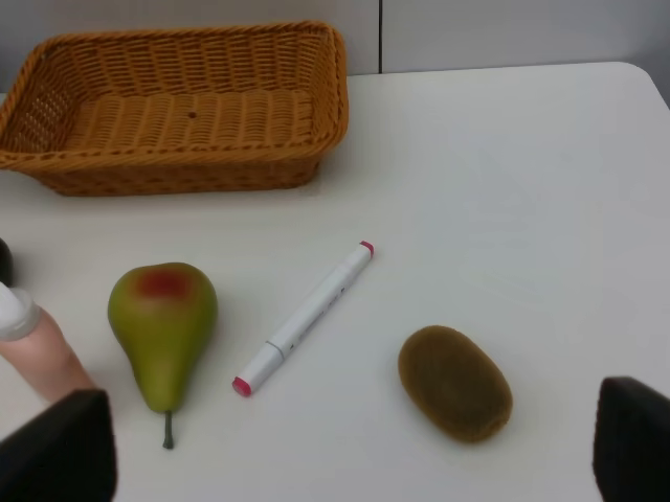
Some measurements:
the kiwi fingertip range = 26.7 centimetres
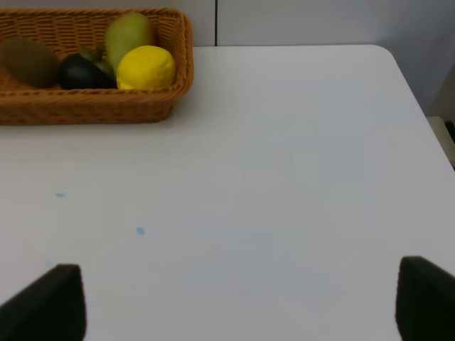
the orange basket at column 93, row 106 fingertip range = 42.5 centimetres
